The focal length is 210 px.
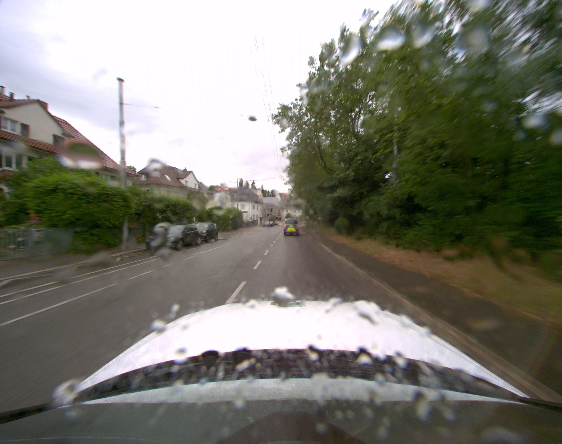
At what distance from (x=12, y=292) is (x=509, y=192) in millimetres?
12784

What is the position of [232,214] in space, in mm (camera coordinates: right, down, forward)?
(-8385, -949, 33935)

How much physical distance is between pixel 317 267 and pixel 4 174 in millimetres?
22161

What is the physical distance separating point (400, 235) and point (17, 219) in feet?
79.1

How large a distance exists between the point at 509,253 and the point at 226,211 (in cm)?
3079

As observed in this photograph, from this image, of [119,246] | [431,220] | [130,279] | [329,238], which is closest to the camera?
[130,279]

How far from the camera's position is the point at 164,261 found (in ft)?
27.8

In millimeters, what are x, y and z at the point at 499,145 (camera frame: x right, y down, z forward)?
(5219, -1813, 5119)

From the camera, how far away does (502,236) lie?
5.04m

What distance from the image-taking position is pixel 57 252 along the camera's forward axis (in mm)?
9331

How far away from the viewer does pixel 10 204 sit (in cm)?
1381

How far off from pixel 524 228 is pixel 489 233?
0.63 metres

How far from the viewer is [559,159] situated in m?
3.99

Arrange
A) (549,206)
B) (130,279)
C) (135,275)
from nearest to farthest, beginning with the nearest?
(549,206), (130,279), (135,275)

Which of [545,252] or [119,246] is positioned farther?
[119,246]

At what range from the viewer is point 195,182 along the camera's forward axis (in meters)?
43.5

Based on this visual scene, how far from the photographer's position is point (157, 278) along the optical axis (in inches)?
232

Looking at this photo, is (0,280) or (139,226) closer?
(0,280)

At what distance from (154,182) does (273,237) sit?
23.3m

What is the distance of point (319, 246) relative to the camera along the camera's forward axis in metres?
13.3

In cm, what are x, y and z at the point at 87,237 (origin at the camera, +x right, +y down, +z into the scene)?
(-980, 81, 1043)

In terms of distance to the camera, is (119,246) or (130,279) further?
(119,246)

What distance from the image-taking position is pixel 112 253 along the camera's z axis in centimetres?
1018
